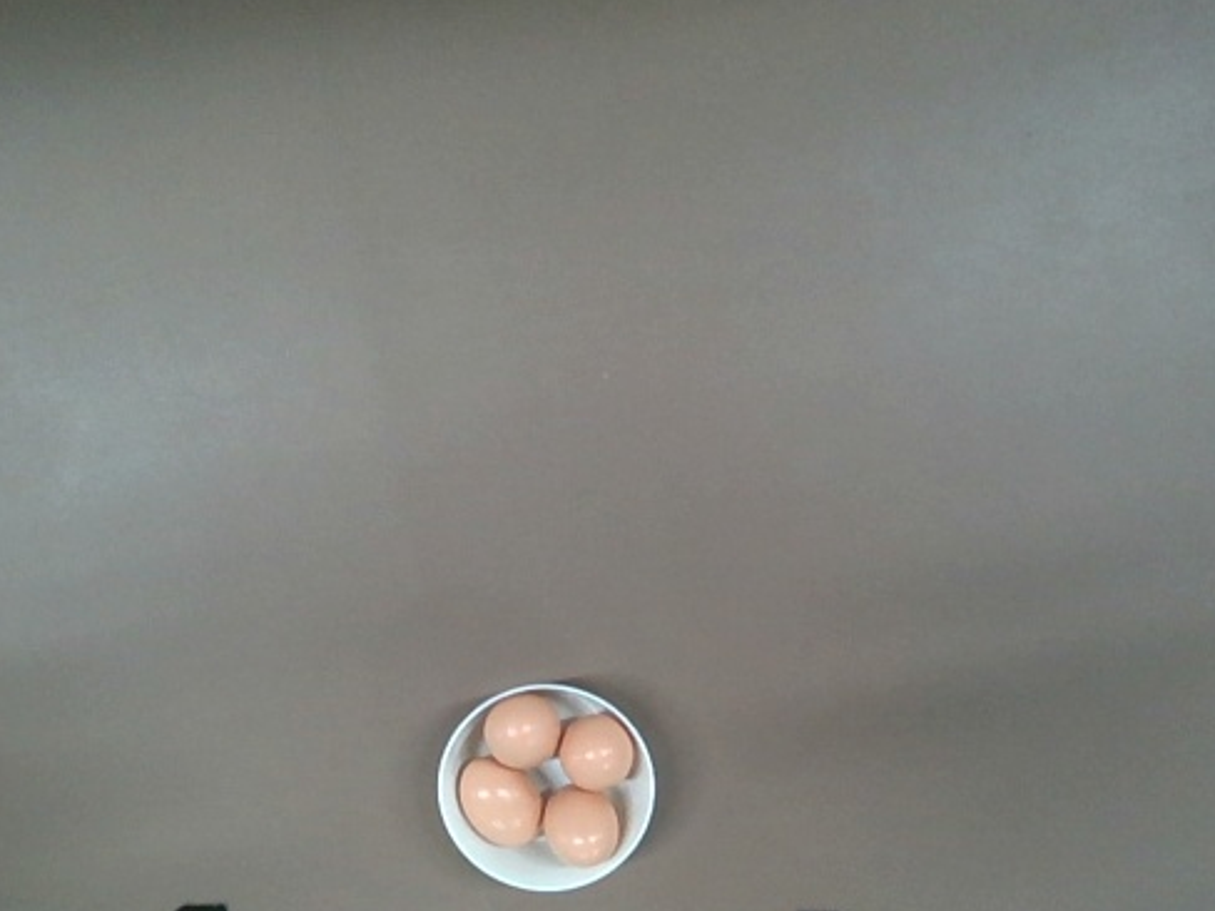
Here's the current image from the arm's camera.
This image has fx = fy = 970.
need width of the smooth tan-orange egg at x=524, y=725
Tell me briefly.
Maybe 4.0 cm.
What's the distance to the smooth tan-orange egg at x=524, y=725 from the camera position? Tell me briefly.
Around 51.9 cm.
